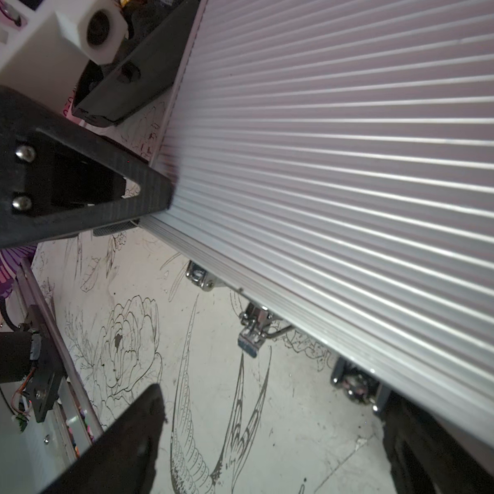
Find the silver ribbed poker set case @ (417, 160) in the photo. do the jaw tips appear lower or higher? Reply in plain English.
The jaw tips are lower in the photo.

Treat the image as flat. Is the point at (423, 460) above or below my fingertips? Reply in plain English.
The point at (423, 460) appears below the fingertips in the image.

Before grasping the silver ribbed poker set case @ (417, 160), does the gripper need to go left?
No.

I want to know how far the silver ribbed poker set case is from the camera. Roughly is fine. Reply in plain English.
I'd say 76 mm.

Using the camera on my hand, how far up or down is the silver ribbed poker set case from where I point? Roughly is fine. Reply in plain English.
Target offset 73 mm up.

